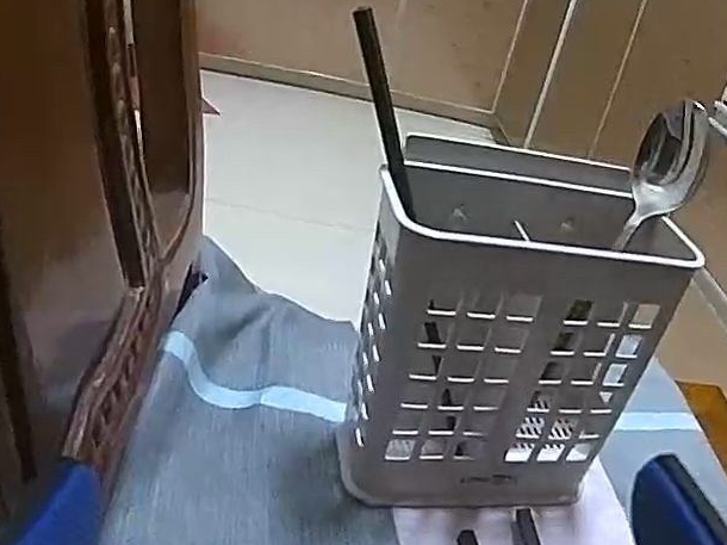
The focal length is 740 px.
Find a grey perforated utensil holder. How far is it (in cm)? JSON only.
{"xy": [503, 345], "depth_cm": 31.4}
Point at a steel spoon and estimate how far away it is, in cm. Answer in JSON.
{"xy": [676, 152], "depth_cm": 33.9}
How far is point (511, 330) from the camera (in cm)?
31.1
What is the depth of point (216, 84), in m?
2.14
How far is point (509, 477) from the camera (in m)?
0.36
